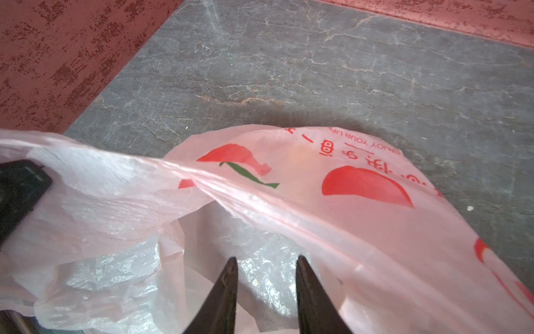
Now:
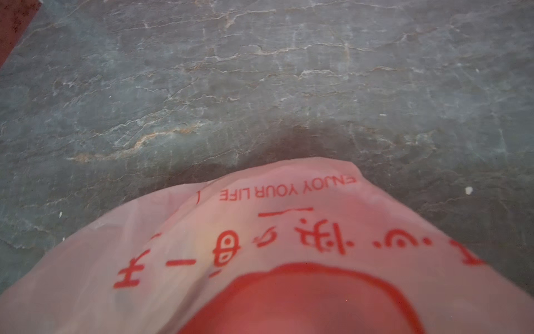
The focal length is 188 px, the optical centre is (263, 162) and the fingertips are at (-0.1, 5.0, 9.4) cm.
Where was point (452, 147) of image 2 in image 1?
[469, 176]
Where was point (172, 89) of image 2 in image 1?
[275, 72]
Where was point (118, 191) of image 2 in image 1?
[225, 126]
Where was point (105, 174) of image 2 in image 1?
[218, 113]
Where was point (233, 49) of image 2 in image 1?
[325, 58]
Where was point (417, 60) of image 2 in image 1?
[467, 109]
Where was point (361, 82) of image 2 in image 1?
[416, 110]
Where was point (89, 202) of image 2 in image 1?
[205, 126]
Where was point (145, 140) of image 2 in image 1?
[248, 100]
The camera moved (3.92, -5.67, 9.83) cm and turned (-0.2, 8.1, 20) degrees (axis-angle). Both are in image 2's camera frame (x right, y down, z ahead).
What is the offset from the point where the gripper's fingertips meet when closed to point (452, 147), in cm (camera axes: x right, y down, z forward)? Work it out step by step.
Match in image 1: (469, 176)
Lens distortion: small
Without the rotation = (469, 176) rotated by (0.2, -8.1, -20) degrees = (412, 115)
Shift in x = 412 - 452 = -40 px
Pixels from centre = 412 - 263 = 149 px
Depth = (focal length · move right - pixels from centre · move ahead) / shift = (188 · 3.92 - 149 · 9.83) / (-40) = (736.96 - 1464.67) / (-40) = -727.71 / (-40) = 18.2 cm
Right of the camera = (x - centre x) · depth / focal length = (452 - 263) · 18.2 / 188 = 18.3 cm
Down from the camera = (y - centre y) · depth / focal length = (147 - 162) · 18.2 / 188 = -1.5 cm
From the fingertips = (right, down, depth) - fingertips = (18.3, -1.5, 18.2) - (-0.1, 5.0, 9.4) = (18.4, -6.5, 8.8) cm
Would the fingertips close on that exact spot? no
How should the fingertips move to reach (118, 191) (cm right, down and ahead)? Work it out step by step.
Match in image 1: (225, 126)
Lens distortion: small
Without the rotation = (225, 126) rotated by (0.2, -8.1, -20) degrees = (186, 144)
Shift in x = 186 - 118 = 68 px
Pixels from centre = 186 - 263 = -77 px
Depth = (focal length · move right - pixels from centre · move ahead) / shift = (188 · 3.92 - (-77) · 9.83) / 68 = (736.96 - (-756.91)) / 68 = 1493.87 / 68 = 22.0 cm
Right of the camera ≈ -17.0 cm
Down from the camera ≈ 3.2 cm
From the fingertips = (right, down, depth) - fingertips = (-17.0, 3.2, 22.0) - (-0.1, 5.0, 9.4) = (-16.9, -1.8, 12.6) cm
Would the fingertips close on that exact spot? no
